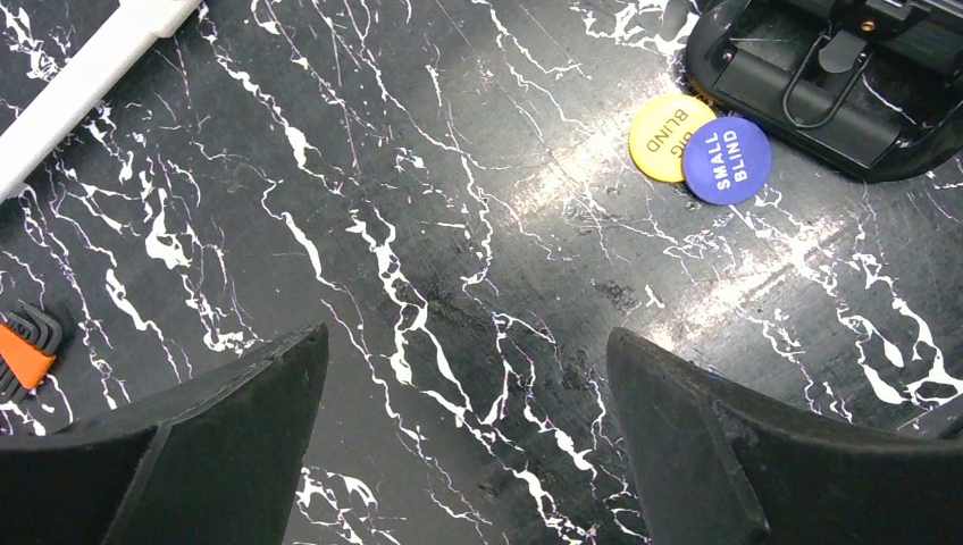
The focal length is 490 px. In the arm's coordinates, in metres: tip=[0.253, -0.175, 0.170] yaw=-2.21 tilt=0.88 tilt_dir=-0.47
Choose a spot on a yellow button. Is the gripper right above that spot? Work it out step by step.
Yellow button: pixel (673, 116)
Spot straight below the gripper: (516, 302)
Offset right in the image ≈ 0.089 m
Offset up in the image ≈ 0.106 m
Image right, in the arm's axes = (cos(yaw), sin(yaw)) = (cos(-2.21), sin(-2.21)) = (-0.597, -0.803)
Image up, in the arm's axes = (-sin(yaw), cos(yaw)) = (0.803, -0.597)
Move = offset right * image right + offset up * image up = 0.089 * (-0.597, -0.803) + 0.106 * (0.803, -0.597) = (0.032, -0.135) m
Target = tip + move = (0.253, -0.175) + (0.032, -0.135) = (0.285, -0.310) m
Distance to move = sqrt(0.032^2 + (-0.135)^2) = 0.139 m
Lined up (within 0.02 m)? 0.139 >= 0.02, so no
